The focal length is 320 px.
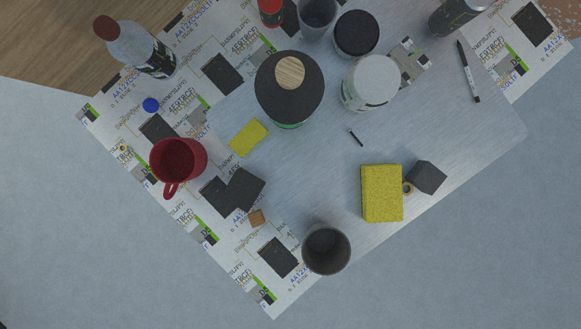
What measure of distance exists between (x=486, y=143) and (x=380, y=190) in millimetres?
240

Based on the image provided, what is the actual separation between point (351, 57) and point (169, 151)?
15.62 inches

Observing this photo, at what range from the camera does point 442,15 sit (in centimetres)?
56.4

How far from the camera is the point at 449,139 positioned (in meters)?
0.639

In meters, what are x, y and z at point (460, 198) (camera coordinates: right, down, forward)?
(0.717, 0.143, 1.356)

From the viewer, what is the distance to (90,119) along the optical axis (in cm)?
63.1

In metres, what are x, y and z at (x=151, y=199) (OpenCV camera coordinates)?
(-0.582, 0.145, 1.345)

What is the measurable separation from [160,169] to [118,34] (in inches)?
9.59

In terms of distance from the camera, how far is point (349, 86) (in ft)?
1.727

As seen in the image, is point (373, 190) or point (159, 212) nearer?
point (373, 190)

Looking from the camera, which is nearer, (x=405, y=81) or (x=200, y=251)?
(x=405, y=81)

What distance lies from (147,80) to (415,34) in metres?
0.530

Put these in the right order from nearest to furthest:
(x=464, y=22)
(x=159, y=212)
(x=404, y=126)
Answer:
1. (x=464, y=22)
2. (x=404, y=126)
3. (x=159, y=212)

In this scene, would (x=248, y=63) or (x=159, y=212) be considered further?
(x=159, y=212)

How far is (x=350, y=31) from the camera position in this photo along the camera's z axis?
58.9cm

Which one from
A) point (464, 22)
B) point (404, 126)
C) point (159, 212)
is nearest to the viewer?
point (464, 22)

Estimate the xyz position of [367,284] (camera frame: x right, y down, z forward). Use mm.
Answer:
(331, 516, 1377)

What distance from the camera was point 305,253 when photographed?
1.933 ft

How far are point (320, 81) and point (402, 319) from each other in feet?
4.391

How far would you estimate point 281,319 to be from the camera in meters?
1.384

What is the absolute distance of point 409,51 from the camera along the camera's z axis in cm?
56.6

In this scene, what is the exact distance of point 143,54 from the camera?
487 mm

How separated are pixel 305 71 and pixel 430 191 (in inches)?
14.90
